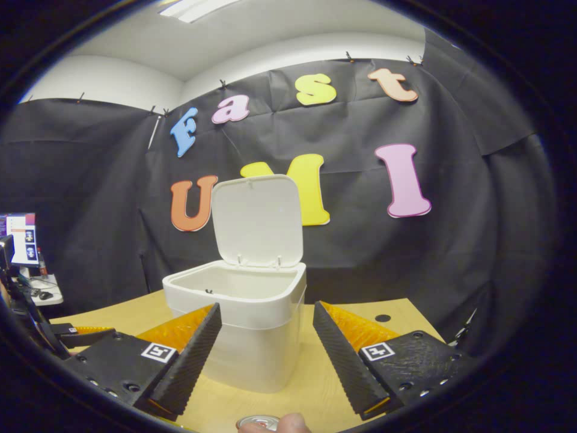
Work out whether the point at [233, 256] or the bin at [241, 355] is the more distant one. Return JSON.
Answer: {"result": "point at [233, 256]"}
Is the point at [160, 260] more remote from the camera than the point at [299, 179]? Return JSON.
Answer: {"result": true}
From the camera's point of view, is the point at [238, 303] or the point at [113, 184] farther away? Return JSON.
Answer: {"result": "point at [113, 184]"}
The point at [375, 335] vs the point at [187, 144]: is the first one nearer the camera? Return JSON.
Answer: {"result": true}
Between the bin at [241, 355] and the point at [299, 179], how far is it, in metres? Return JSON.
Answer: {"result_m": 0.666}
